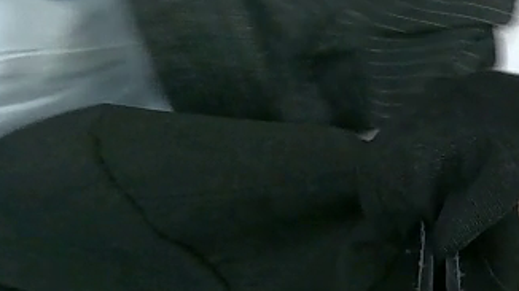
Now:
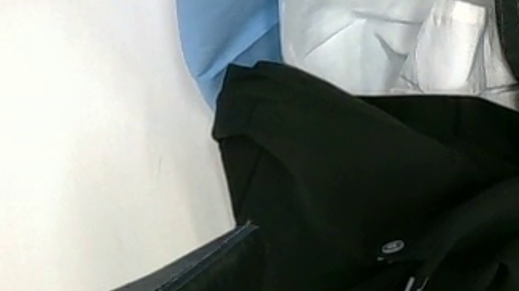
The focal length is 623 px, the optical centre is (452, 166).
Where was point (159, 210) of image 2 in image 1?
out of view
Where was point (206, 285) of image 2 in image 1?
on the gripper
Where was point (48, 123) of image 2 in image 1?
out of view
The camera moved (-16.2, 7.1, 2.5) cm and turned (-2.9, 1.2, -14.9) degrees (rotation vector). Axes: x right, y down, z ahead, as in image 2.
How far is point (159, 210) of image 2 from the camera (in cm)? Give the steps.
Same point in image 1: out of view, so can't triangulate
Estimated depth ≈ 38.7 cm
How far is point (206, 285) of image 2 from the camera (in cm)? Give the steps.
Same point in image 1: it moves with the camera, so can't triangulate
Estimated depth ≈ 11.3 cm
